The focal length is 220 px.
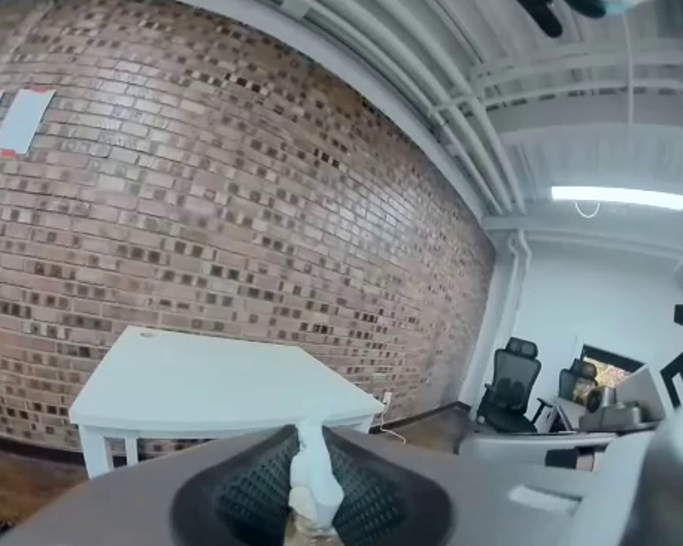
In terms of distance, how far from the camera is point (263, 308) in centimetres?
99.1

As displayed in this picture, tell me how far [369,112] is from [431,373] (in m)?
2.32

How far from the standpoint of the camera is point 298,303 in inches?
43.84

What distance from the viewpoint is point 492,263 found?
3.09 m

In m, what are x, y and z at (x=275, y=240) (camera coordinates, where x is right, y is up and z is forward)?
(-0.302, 0.155, 1.021)

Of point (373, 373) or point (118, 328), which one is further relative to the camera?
point (373, 373)

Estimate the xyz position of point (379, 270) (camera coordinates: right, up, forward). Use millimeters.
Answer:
(247, 17, 1485)

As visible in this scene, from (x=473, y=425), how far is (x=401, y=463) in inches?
128.77

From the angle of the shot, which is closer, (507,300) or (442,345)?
(442,345)

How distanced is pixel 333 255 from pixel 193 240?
0.71 meters

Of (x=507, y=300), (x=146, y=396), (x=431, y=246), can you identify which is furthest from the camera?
(x=507, y=300)

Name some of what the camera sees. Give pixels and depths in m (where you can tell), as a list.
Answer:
- white table [215,378]: 0.501 m
- tissue [313,479]

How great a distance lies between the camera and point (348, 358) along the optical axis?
1353 millimetres

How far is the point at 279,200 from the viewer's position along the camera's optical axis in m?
1.03

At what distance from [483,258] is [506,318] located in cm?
82.7

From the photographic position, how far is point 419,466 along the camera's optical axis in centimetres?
6.1

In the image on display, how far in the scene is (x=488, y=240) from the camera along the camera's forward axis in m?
2.89

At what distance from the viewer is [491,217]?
263.2 cm
